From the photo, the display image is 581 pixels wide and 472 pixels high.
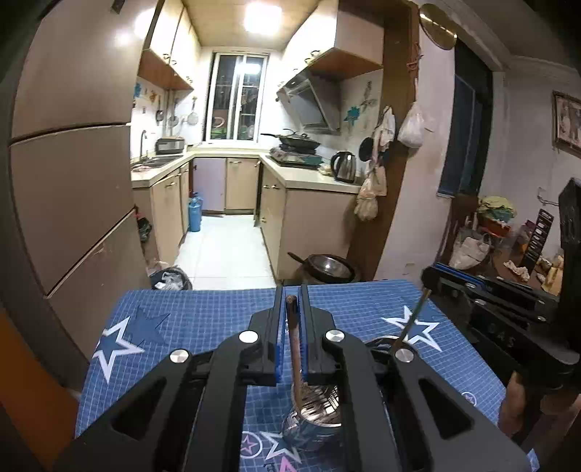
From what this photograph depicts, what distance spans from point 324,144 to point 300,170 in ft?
2.142

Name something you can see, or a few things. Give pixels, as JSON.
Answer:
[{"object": "metal holder", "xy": [313, 418]}, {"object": "chopstick", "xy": [295, 349]}]

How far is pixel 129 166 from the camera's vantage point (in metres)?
0.652

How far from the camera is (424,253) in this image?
1444mm

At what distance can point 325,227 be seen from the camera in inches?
57.94

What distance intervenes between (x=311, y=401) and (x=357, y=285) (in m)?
0.351

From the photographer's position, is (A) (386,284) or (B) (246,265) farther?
(B) (246,265)

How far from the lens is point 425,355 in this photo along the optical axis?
13.57 inches

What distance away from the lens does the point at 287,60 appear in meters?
1.921

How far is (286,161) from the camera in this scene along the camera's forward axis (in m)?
1.769

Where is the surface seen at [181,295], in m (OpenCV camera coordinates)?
(-0.243, 0.119, 0.437)

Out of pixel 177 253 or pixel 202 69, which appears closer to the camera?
pixel 177 253

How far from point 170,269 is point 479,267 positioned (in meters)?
2.187

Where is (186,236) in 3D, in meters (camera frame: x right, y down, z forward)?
(-1.110, -0.046, 2.165)

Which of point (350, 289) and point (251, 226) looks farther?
point (251, 226)

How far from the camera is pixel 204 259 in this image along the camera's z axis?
184.8 cm

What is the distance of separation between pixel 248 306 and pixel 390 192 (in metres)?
1.068

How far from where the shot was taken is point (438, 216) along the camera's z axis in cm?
131.9
